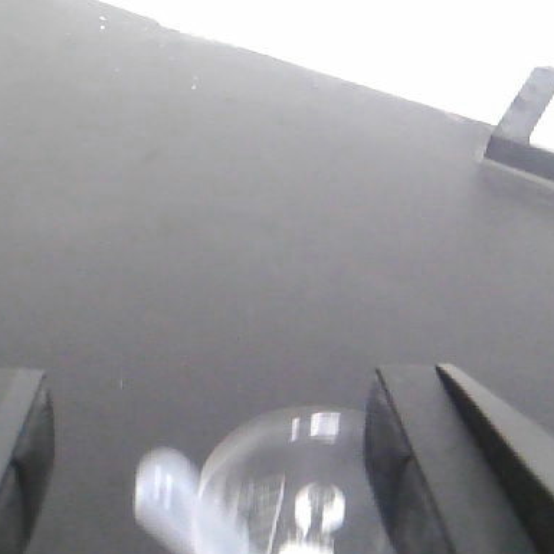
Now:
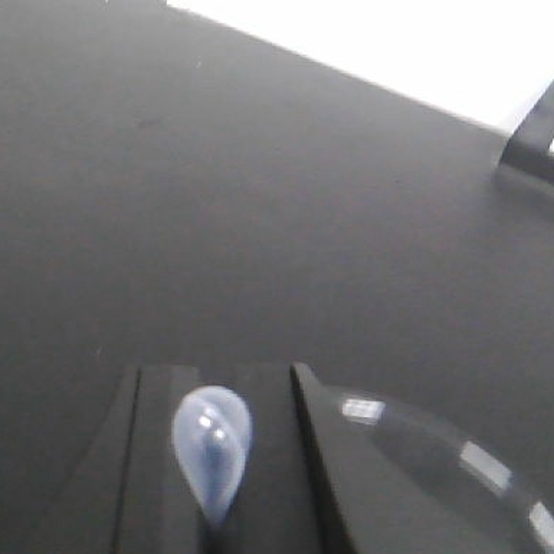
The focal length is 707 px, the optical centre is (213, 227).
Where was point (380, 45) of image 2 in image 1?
[365, 49]
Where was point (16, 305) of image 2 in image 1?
[43, 348]
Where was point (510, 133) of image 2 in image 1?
[492, 128]
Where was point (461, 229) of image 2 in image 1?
[446, 230]
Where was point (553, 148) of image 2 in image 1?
[532, 140]
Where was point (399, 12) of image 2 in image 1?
[379, 17]
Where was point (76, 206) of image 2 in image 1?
[89, 246]
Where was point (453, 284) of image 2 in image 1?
[439, 285]
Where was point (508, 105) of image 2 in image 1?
[491, 99]
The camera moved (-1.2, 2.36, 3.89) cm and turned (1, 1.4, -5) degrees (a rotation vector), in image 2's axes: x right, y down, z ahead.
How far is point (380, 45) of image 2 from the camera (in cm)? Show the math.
Same point in image 1: (365, 49)
Lens distortion: small
Corrected for the turn = (365, 49) rotated by (-1, -1.4, 5) degrees = (361, 76)
Shift in y = 76 - 45 = 31 px
Pixels from centre = 76 - 227 = -151 px
Depth = (focal length × move down - pixels from centre × move ahead) / shift = (707 × 2.36 - (-151) × 3.89) / 31 = (1668.52 - (-587.39)) / 31 = 2255.91 / 31 = 72.8 cm
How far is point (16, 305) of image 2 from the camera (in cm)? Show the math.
Same point in image 1: (43, 348)
Lens distortion: small
Corrected for the turn = (43, 348) rotated by (-1, -1.4, 5) degrees = (14, 345)
Shift in y = 345 - 305 = 40 px
Pixels from centre = 345 - 227 = 118 px
Depth = (focal length × move down - pixels from centre × move ahead) / shift = (707 × 2.36 - 118 × 3.89) / 40 = (1668.52 - 459.02) / 40 = 1209.5 / 40 = 30.2 cm
